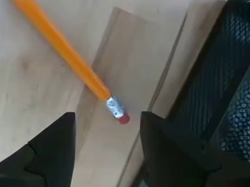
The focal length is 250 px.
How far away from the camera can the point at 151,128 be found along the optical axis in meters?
0.098

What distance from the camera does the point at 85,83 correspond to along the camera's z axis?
0.140 m

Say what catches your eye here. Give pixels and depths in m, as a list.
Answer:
- orange pencil (37,23): 0.122 m

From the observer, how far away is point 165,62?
15.8cm

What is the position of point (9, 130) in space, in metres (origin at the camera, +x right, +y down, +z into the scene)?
(-0.064, 0.020, 0.131)

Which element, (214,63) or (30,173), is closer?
(30,173)

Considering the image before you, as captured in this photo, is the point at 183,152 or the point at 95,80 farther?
the point at 95,80

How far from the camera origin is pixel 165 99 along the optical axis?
0.538 ft

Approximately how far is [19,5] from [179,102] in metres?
0.110

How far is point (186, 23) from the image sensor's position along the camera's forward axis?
0.157m

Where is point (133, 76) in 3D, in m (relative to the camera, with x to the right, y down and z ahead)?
(0.005, -0.011, 0.152)

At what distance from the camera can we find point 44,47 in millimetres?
128

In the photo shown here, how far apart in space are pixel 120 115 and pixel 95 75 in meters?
0.031

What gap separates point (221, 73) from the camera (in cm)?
14.6

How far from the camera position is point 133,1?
0.461 feet

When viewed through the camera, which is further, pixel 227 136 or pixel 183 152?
pixel 227 136

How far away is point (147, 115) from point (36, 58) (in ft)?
0.216
